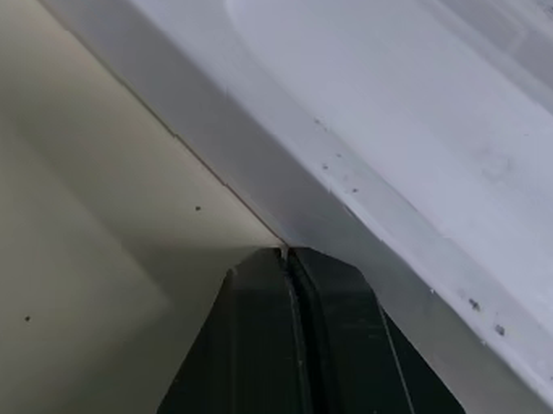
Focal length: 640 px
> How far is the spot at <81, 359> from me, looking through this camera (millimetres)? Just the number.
87
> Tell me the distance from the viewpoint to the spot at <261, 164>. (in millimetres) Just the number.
100
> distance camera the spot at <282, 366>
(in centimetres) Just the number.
6.3
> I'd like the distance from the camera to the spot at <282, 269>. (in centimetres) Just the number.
8.3
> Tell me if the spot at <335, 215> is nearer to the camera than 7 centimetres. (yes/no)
no
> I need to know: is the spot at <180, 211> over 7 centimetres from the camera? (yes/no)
yes
